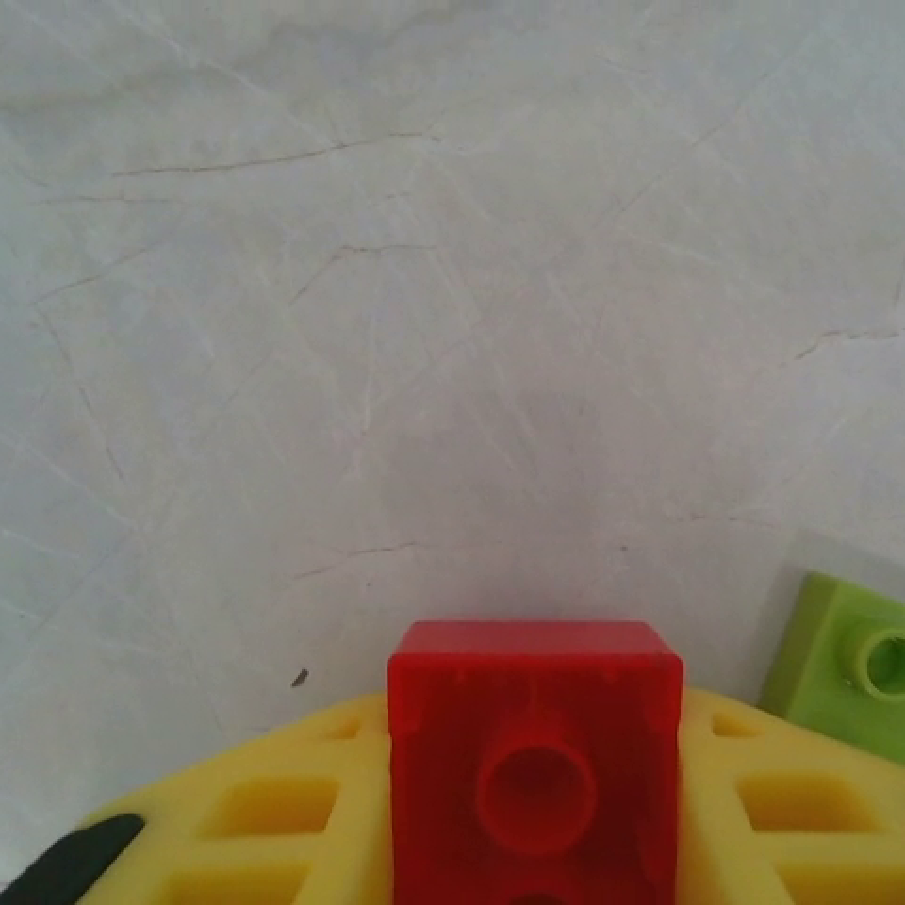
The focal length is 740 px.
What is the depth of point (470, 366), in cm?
10.3
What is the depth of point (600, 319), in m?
0.104
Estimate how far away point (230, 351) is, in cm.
10.1
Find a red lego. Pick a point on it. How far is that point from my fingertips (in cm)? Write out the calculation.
Where the fingertips would meet: pixel (534, 735), depth ≈ 9.3 cm
Red lego: pixel (532, 730), depth ≈ 7.1 cm
Forward = object depth − fingertip depth = 7.1 − 9.3 = -2.2 cm
Right of the fingertips ≈ 0.0 cm
Down from the fingertips ≈ -0.9 cm
Total distance = √(forward² + right² + down²) = √((-2.2)² + 0.0² + (-0.9)²) = 2.4 cm
